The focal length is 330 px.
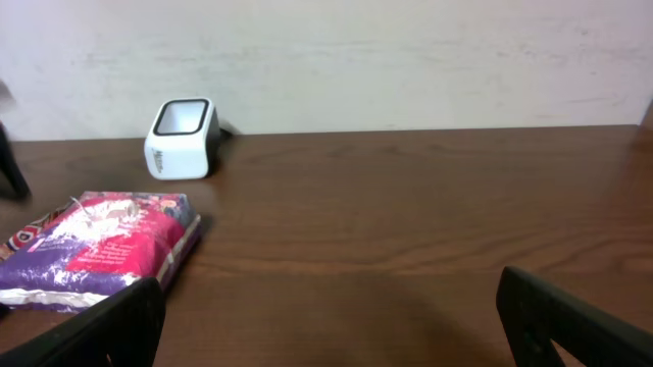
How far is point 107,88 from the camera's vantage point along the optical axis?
0.569m

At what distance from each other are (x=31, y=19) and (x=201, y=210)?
1.413 ft

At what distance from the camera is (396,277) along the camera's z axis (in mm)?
315

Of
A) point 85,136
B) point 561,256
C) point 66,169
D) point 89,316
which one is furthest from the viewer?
point 85,136

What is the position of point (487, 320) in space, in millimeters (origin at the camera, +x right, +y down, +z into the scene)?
(136, 115, 272)

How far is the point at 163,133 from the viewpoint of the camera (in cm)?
46.7

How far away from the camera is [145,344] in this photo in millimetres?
85

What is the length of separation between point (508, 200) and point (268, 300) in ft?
1.042

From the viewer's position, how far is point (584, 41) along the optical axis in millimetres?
520

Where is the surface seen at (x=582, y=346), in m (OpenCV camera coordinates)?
(0.052, 0.033, 0.066)

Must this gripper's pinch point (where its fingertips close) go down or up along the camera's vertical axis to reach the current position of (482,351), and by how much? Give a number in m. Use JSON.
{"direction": "down", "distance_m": 0.094}

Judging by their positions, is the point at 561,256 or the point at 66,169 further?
the point at 66,169

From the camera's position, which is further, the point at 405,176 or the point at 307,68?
the point at 307,68

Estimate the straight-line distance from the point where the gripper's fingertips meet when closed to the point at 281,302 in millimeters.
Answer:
219

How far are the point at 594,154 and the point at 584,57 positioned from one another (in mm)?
161

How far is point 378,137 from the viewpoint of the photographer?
591mm

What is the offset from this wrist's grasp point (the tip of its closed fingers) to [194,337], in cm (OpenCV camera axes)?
(-10.6, 9.3, 17.5)

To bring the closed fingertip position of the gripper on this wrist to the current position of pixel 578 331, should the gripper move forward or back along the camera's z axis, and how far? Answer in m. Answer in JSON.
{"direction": "back", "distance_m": 0.028}

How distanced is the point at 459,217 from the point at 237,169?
0.322 meters

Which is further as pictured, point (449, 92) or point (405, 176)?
point (449, 92)

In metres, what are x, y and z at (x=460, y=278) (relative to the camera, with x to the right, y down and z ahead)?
(0.130, 0.091, 0.311)

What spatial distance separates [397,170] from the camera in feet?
1.603

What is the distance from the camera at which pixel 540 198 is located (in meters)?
0.418

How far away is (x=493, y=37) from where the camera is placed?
20.38 inches

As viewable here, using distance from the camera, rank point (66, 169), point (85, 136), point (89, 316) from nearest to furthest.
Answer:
point (89, 316) < point (66, 169) < point (85, 136)

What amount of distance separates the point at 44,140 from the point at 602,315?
2.695 ft

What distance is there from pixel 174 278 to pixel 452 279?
0.880 ft
